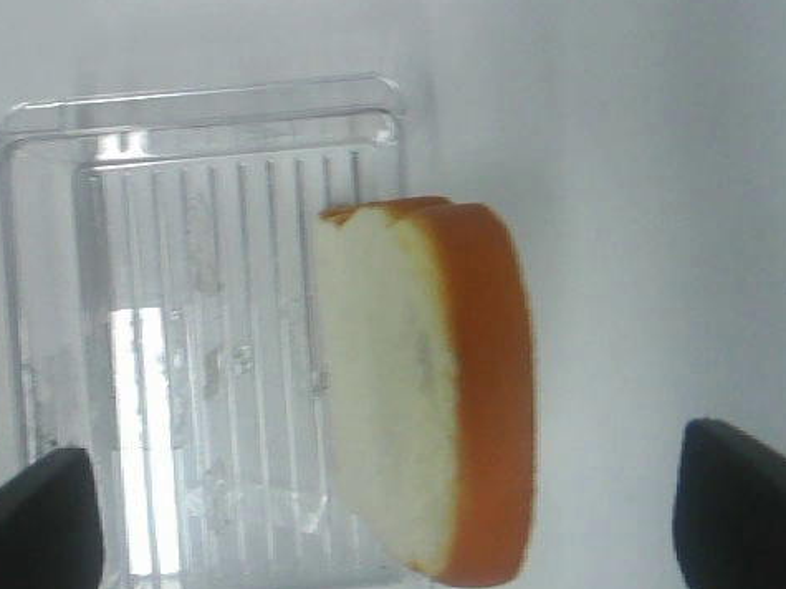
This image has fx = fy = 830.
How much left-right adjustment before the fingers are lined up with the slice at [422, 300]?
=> Right 1.3 cm
